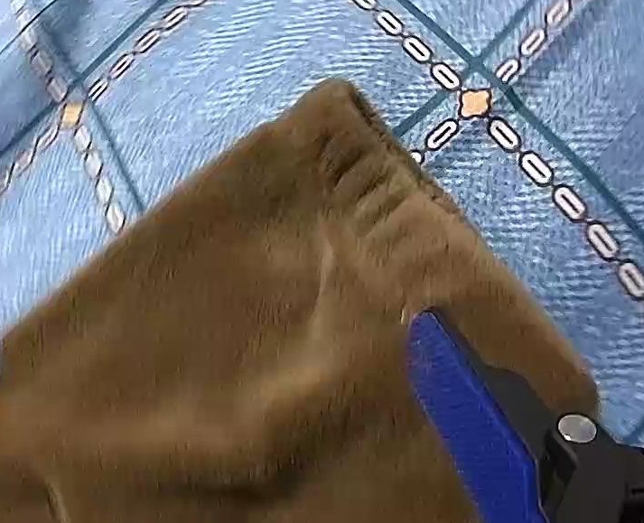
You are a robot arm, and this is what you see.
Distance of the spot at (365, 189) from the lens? About 0.162 m from the camera.
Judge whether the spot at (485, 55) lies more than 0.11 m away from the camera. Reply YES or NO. YES
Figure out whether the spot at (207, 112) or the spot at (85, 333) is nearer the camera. It's the spot at (85, 333).
